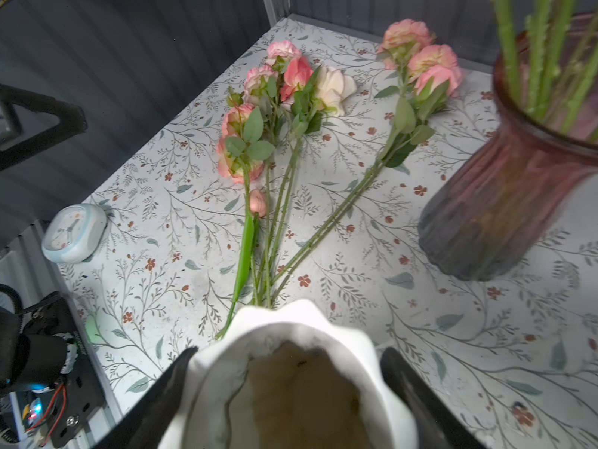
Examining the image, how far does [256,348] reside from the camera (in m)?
0.092

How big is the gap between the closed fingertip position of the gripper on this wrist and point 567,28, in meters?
0.207

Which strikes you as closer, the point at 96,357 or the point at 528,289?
the point at 528,289

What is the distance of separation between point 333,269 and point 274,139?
24.2 centimetres

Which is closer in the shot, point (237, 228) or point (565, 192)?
point (565, 192)

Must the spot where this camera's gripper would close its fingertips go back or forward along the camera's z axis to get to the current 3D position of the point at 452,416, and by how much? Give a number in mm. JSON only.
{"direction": "back", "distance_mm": 29}

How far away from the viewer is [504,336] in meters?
0.273

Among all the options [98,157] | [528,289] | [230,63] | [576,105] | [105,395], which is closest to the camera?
[576,105]

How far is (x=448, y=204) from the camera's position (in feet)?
0.803

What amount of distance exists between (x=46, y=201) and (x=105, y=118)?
20.4 centimetres

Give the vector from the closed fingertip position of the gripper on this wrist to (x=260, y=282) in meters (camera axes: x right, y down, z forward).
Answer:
(-0.050, 0.027, 0.253)

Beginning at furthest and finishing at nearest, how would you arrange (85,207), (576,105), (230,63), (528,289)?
1. (230,63)
2. (85,207)
3. (528,289)
4. (576,105)

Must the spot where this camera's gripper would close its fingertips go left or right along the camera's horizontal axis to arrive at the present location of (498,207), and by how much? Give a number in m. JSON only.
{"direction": "right", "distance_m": 0.155}

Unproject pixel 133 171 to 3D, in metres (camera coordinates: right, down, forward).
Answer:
(-0.340, -0.102, 0.502)

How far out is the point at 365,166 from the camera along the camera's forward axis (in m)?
0.391

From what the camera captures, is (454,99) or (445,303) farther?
(454,99)

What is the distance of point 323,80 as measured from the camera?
1.371 feet

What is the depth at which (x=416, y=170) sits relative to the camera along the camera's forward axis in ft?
1.219

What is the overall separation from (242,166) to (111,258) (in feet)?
0.889

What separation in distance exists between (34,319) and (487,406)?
61.8 centimetres

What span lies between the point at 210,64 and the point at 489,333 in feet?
2.359

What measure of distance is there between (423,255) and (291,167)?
233 mm

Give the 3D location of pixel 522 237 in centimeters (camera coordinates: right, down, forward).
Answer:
(18.2, 0.9, 21.1)

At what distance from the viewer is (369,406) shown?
0.263ft

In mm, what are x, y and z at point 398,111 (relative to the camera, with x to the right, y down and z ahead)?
(142, -152, 362)

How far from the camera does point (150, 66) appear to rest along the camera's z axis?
516 mm

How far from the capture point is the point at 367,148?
0.404 metres
